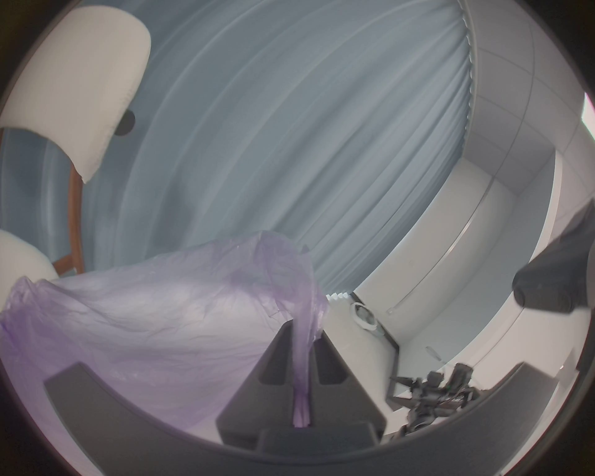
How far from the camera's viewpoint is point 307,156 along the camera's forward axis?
479mm

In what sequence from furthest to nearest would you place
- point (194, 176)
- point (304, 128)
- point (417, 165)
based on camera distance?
point (417, 165), point (304, 128), point (194, 176)

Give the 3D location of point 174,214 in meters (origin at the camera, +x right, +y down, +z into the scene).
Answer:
(-0.340, -0.067, 0.374)

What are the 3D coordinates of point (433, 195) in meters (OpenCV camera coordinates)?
(1.715, -0.555, 1.619)

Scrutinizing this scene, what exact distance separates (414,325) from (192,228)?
2.442m

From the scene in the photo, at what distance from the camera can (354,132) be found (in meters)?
0.515

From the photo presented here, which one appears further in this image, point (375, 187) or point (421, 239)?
point (421, 239)

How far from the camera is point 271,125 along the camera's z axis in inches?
15.28

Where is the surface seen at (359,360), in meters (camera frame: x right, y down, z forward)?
(0.534, 1.044, 1.127)

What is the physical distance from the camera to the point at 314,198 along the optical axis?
635 millimetres

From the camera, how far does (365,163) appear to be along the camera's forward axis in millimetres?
641

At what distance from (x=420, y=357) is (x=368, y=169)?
1753mm

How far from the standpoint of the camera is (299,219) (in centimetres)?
66.6

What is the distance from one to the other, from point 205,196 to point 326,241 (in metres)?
0.644

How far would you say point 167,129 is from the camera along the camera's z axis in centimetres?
23.7

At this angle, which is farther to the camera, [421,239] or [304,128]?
[421,239]

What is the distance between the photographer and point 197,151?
31.8 centimetres

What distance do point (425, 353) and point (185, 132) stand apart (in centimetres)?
218.6

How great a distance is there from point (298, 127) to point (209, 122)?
0.252 m

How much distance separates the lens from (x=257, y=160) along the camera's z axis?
1.414 ft

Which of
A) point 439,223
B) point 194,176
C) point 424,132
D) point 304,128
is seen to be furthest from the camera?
point 439,223

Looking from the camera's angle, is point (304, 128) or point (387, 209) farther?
point (387, 209)

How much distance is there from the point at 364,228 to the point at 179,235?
1.018 meters
